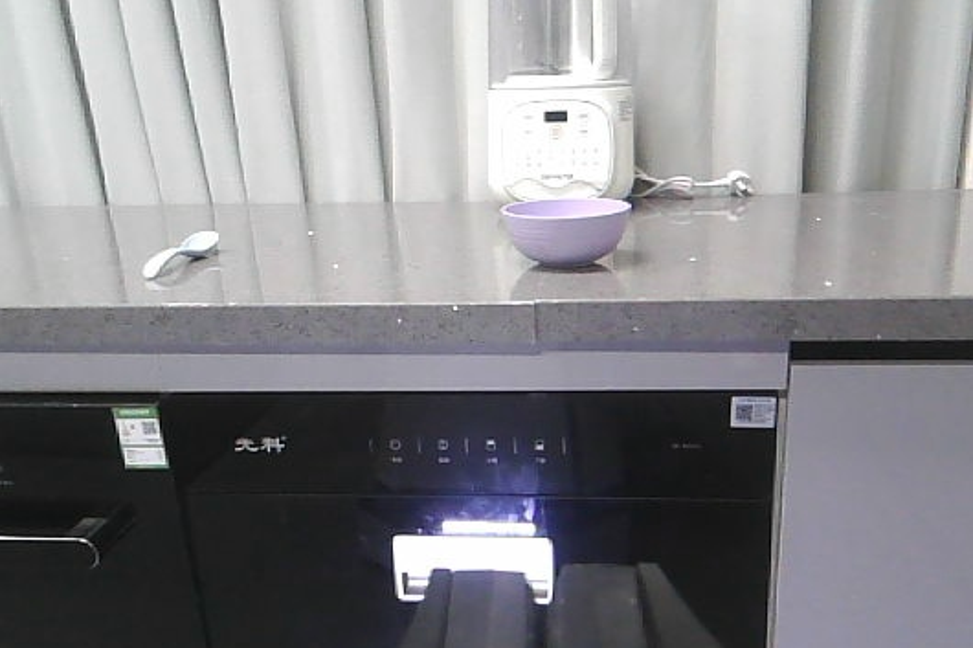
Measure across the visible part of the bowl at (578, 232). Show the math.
Physical span ≈ 11.3 cm
Edge pixels: (512, 235), (623, 231)
Span in pixels = sqrt((623 - 512)^2 + (235 - 231)^2) = 111 px
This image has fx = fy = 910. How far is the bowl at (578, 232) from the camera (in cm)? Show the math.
Depth = focal length * physical span / span in pixels = 910 * 11.3 / 111 = 92.6 cm
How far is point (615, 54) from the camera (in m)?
1.21
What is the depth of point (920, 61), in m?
1.34
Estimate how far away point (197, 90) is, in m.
1.42
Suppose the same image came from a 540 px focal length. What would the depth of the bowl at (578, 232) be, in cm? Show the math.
Depth = focal length * physical span / span in pixels = 540 * 11.3 / 111 = 55.0 cm
